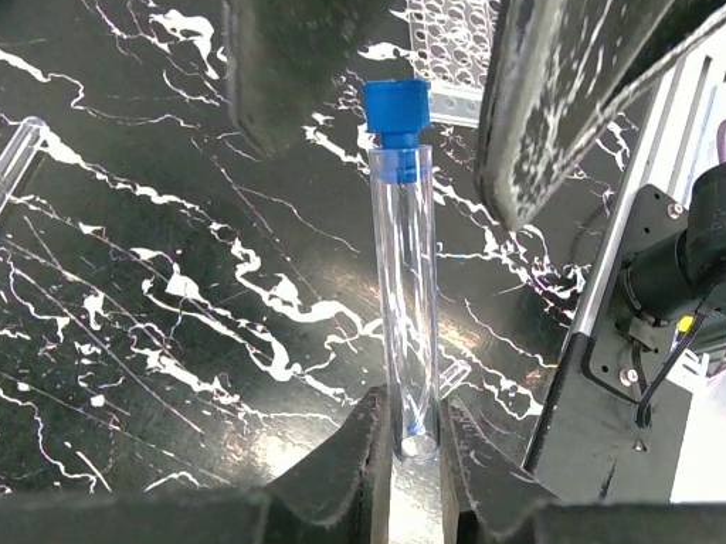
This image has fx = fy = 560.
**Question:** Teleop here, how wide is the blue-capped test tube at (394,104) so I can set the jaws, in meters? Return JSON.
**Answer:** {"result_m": 0.012}

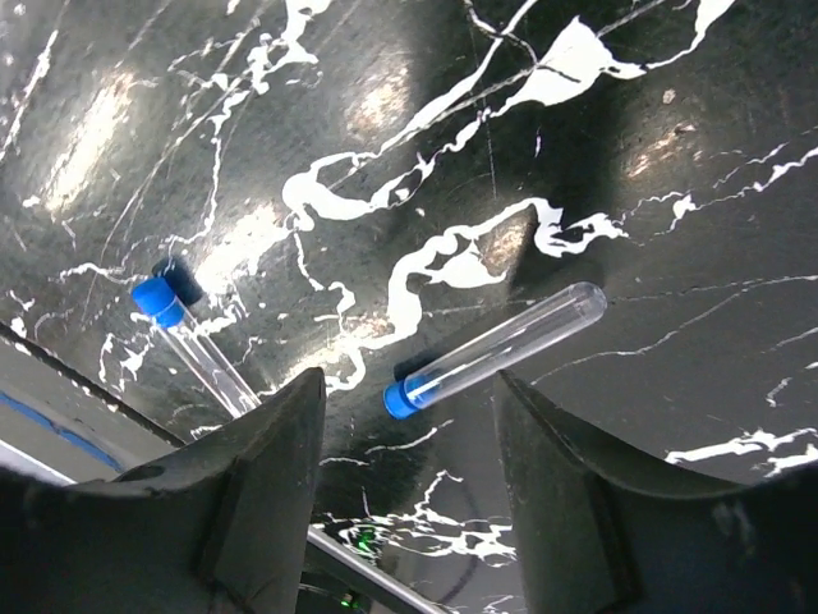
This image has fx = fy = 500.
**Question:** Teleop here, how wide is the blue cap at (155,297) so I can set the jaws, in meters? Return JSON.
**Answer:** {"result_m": 0.012}

